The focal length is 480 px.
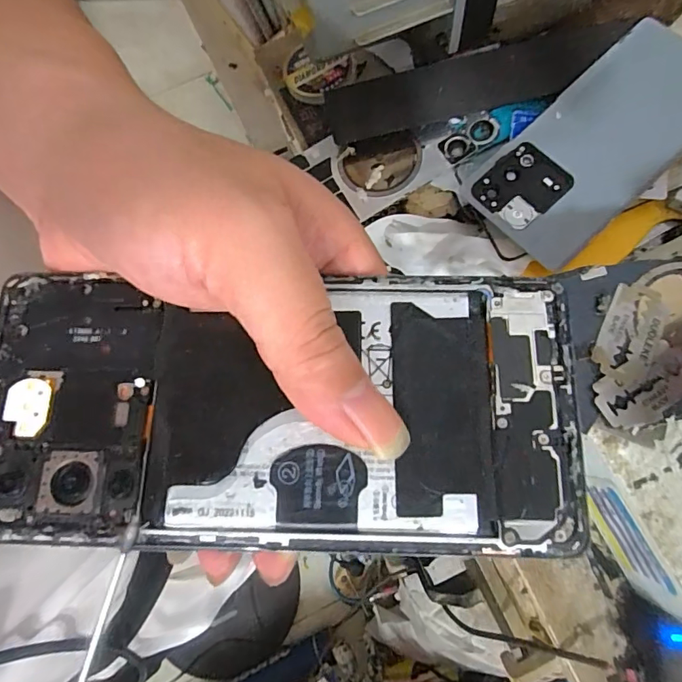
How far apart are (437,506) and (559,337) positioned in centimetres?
5.7

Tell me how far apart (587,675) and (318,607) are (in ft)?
3.721

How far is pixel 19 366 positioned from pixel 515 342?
0.139 meters

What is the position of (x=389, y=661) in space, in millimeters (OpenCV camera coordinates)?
(111, 712, 1114)

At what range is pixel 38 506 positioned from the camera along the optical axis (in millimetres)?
132

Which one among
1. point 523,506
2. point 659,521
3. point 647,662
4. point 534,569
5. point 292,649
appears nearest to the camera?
point 523,506

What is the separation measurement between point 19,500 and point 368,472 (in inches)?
3.62

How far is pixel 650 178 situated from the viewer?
0.251 m

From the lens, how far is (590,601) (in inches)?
9.52

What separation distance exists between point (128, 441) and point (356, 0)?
22.8 cm

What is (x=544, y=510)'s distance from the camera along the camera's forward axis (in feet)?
0.400

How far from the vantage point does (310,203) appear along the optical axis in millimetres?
131

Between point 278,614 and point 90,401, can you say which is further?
point 278,614

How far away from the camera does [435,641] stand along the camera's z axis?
0.838 metres

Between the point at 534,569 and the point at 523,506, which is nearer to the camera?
the point at 523,506

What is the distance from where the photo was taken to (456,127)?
28.7 centimetres

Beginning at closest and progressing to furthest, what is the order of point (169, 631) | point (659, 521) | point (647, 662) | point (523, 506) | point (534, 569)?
1. point (523, 506)
2. point (659, 521)
3. point (647, 662)
4. point (534, 569)
5. point (169, 631)

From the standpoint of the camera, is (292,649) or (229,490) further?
(292,649)

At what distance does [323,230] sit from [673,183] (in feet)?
0.750

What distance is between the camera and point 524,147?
0.269 meters

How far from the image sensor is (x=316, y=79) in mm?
320

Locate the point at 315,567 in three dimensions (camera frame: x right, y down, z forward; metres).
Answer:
(-0.061, 0.569, 1.255)

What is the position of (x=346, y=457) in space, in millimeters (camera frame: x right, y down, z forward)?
(2, 30, 129)
